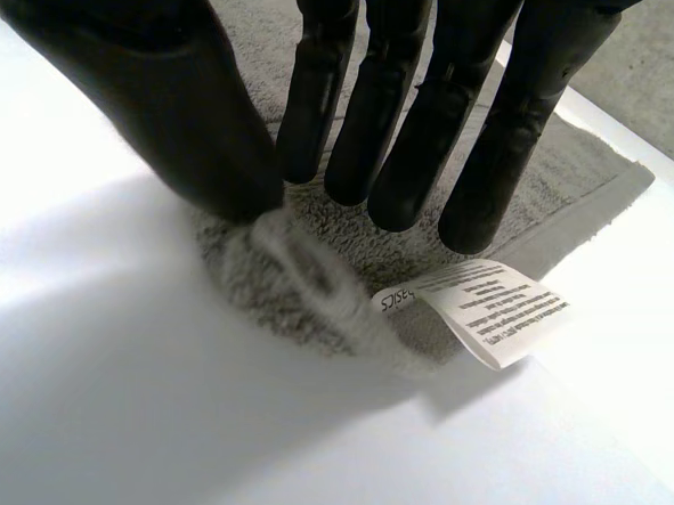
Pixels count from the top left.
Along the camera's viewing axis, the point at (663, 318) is 20.8 cm out.
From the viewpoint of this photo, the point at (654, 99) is 54.1 cm away.
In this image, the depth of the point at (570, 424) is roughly 13.2 cm.
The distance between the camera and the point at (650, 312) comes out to 20.5 cm.
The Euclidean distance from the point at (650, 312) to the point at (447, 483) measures 15.8 cm.
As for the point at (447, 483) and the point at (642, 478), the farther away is the point at (642, 478).
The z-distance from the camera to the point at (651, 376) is 17.1 cm.
